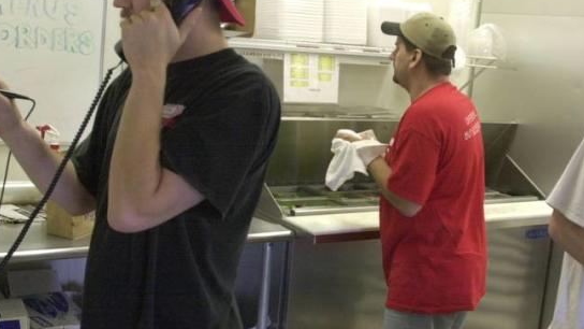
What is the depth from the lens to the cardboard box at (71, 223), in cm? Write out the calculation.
Opposite edges: (44, 216), (92, 228)
True span across the line of sight ≈ 15.6 cm
Span in the image = √((92 - 44)² + (228 - 216)²) = 49 px
Focal length ≈ 770 px
Depth = focal length × true span / span in the image = 770 × 15.6 / 49 = 245.1 cm
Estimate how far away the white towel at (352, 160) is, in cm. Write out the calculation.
Opposite edges: (330, 149), (386, 149)
True span across the line of sight ≈ 20.5 cm
Span in the image = 386 - 330 = 56 px
Depth = focal length × true span / span in the image = 770 × 20.5 / 56 = 281.9 cm
